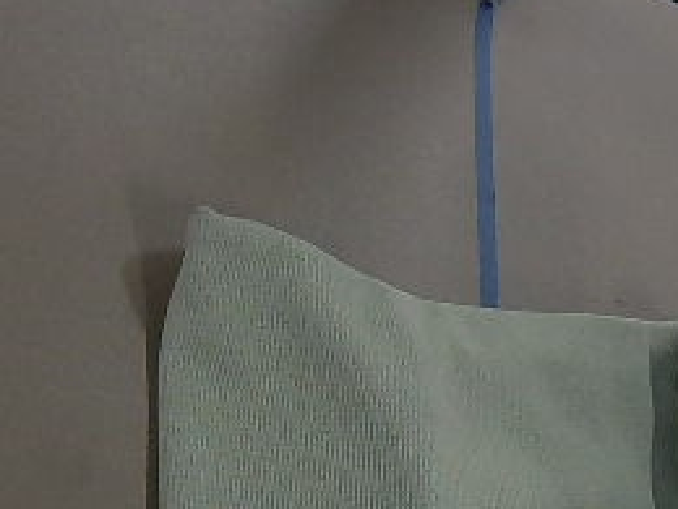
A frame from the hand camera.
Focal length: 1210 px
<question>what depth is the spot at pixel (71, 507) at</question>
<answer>39.0 cm, roughly.</answer>
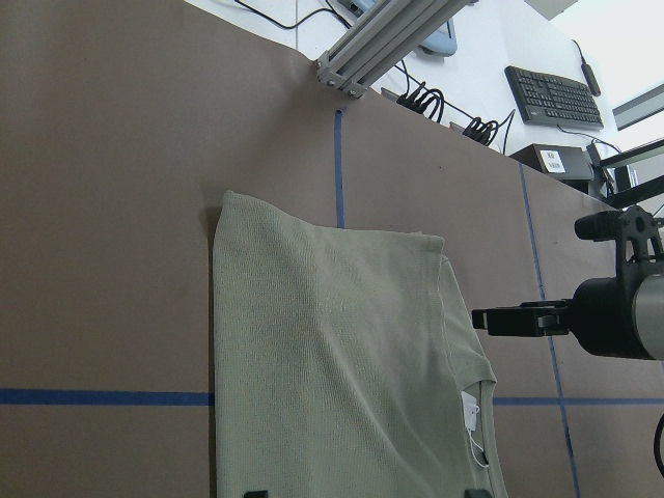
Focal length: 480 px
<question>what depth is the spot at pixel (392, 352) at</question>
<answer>53.3 cm, roughly.</answer>
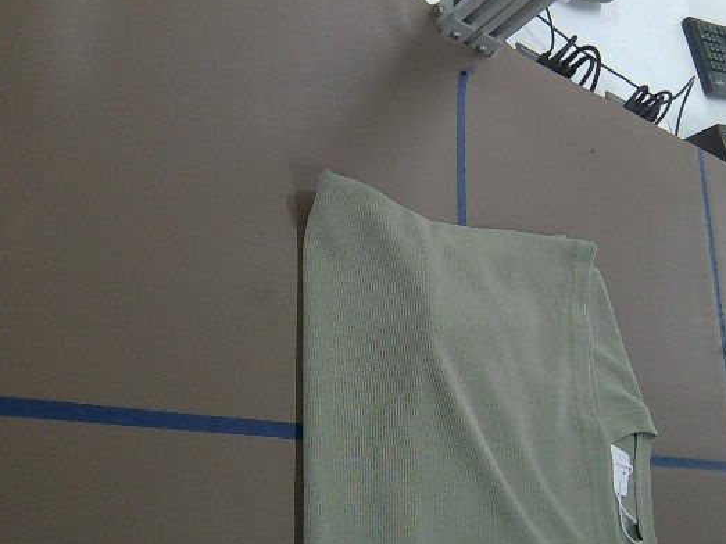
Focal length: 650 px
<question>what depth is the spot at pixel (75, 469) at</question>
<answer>35.2 cm, roughly.</answer>
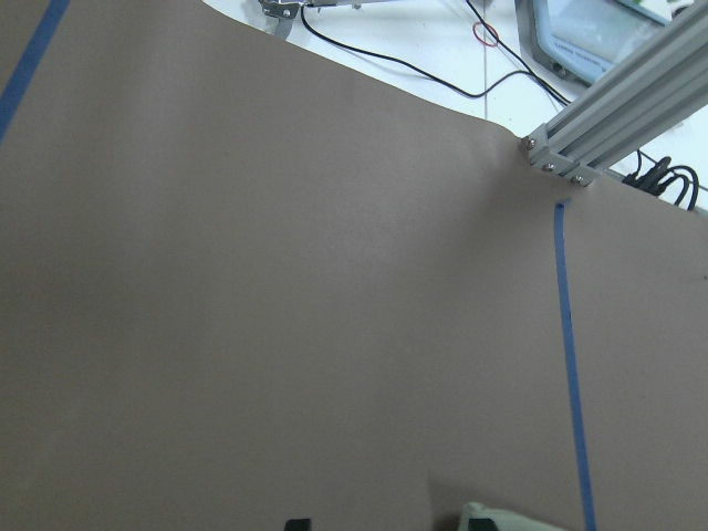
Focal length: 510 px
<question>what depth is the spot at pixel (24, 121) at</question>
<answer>28.8 cm, roughly.</answer>
